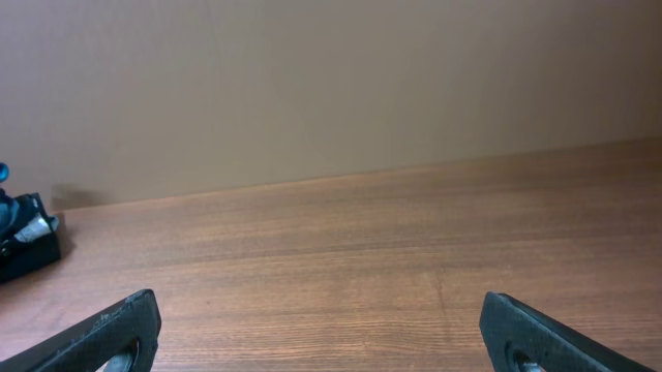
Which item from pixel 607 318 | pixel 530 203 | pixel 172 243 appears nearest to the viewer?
pixel 607 318

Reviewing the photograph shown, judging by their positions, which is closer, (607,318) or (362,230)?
(607,318)

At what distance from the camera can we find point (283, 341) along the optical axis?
0.314 m

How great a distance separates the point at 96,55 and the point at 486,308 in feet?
2.238

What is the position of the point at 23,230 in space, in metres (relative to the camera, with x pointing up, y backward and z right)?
(-0.070, -0.507, -0.465)

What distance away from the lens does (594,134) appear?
559 millimetres

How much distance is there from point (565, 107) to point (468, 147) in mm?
160

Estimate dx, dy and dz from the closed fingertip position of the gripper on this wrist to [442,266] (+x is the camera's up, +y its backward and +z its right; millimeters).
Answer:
(-55, -277, 127)

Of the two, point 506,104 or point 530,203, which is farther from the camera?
point 506,104

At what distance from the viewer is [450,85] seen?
539 mm

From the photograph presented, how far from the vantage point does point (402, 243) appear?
41.9 centimetres

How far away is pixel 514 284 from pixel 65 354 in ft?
1.192

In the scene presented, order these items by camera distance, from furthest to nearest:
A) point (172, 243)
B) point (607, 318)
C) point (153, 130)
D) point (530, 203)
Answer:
point (153, 130) → point (172, 243) → point (530, 203) → point (607, 318)

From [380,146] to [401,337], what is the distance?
36.3cm

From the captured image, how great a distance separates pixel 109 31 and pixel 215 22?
0.592ft

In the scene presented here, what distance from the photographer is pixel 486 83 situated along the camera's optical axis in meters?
0.534

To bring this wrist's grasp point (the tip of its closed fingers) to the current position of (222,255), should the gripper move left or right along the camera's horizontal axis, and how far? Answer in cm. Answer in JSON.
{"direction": "left", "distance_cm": 14.3}

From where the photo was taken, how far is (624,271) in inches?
12.72

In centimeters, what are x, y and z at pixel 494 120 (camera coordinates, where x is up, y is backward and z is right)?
(10.9, -56.0, 28.1)

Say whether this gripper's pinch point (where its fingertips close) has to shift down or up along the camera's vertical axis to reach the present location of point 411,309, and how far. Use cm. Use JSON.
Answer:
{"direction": "down", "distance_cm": 8.6}

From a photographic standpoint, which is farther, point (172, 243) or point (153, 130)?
point (153, 130)

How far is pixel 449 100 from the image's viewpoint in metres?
0.551

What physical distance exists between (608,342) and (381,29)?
1.506 ft

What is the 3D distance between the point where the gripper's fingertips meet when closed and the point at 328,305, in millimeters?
267

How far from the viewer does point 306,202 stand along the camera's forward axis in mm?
557

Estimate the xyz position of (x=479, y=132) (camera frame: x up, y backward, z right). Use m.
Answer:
(0.090, -0.573, 0.260)

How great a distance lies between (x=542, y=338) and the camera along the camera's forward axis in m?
0.071
